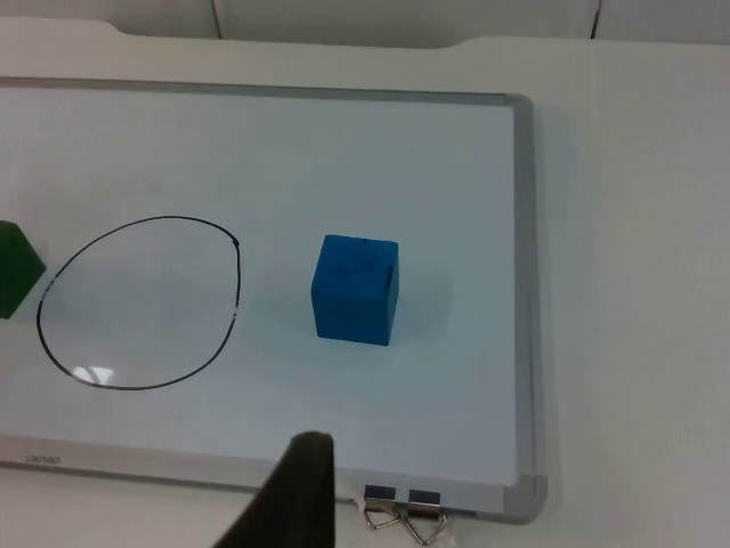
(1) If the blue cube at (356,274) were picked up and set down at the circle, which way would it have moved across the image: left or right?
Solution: left
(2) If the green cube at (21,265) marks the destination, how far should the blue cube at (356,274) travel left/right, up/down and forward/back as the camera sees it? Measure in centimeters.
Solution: 23.8 cm to the left, 0.8 cm up, 6.3 cm forward
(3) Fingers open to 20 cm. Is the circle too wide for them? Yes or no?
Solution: no
